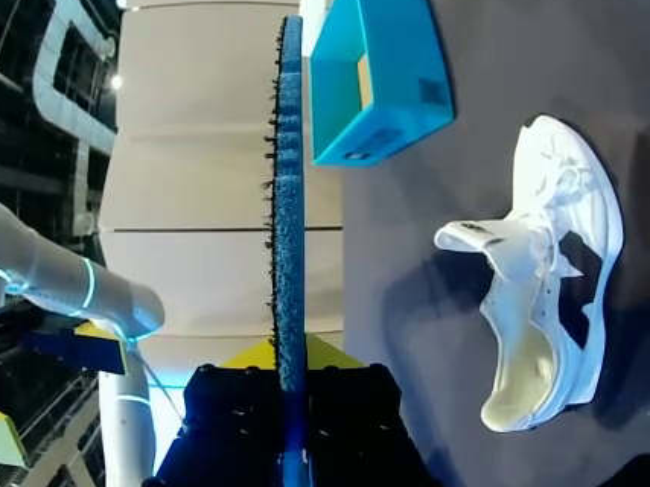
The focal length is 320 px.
What depth does the camera see the spot at pixel (x=244, y=54) at? I need it in feet. A rough figure will do. Answer in JSON.
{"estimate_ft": 5}

Looking at this photo, what's the depth of the spot at pixel (x=261, y=169)? I need it in feet. A rough figure will do. Answer in JSON.
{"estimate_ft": 6}

How far from the spot at pixel (x=251, y=187) is the shoe at (x=547, y=270)? I need it in feet. A rough figure will do. Answer in JSON.
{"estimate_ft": 5}

If you measured from the camera, would the spot at pixel (x=539, y=104) or the shoe at (x=547, y=270) be closer? Answer in JSON.
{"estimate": "shoe at (x=547, y=270)"}

